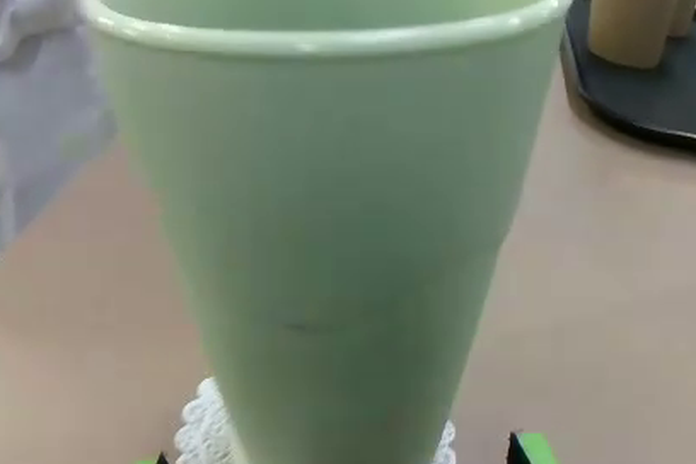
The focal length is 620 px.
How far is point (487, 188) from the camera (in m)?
0.098
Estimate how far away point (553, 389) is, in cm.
22.6
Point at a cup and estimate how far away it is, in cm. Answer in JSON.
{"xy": [326, 191], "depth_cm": 8.6}
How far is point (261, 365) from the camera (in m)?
0.122
